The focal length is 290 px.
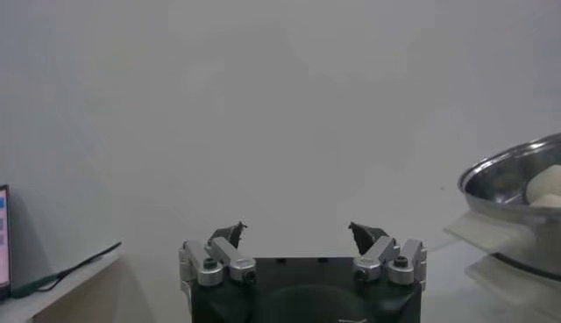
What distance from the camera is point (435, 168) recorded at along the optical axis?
25.86 inches

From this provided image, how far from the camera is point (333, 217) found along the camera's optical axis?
2.184ft

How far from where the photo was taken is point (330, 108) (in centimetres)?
63.8

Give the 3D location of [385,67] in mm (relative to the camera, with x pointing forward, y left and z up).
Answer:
(628, -226, 209)

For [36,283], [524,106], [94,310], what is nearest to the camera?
[36,283]

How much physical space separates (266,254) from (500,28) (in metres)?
0.721

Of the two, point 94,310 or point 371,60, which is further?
point 94,310

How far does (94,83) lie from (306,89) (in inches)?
18.47

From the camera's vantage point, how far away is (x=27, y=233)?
0.674 m

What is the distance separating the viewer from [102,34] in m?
0.621

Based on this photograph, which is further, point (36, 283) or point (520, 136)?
point (520, 136)

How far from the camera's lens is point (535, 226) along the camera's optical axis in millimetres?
275

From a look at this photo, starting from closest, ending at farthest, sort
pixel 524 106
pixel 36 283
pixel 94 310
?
pixel 36 283 < pixel 524 106 < pixel 94 310

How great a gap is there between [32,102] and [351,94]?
710mm

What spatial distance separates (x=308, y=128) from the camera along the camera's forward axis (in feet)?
2.107

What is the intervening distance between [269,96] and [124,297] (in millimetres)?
588

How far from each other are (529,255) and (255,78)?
0.537 meters

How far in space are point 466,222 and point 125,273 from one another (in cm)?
70.9

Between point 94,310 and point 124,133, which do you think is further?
point 94,310

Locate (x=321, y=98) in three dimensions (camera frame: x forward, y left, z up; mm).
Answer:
(635, -87, 140)

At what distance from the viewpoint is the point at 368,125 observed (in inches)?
25.30

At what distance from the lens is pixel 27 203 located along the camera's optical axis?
26.20 inches

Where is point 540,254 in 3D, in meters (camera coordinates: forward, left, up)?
(0.280, -0.254, -0.090)
